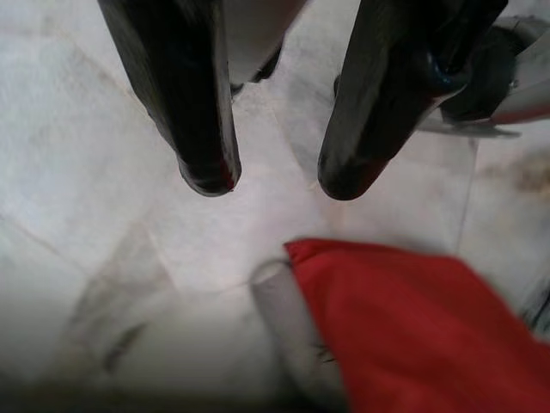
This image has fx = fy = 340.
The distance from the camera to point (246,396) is 68.5 centimeters.
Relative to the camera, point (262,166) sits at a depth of 60.8 centimeters.
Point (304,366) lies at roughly 56.4 centimeters from the camera.
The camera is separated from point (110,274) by 57.1 centimeters.
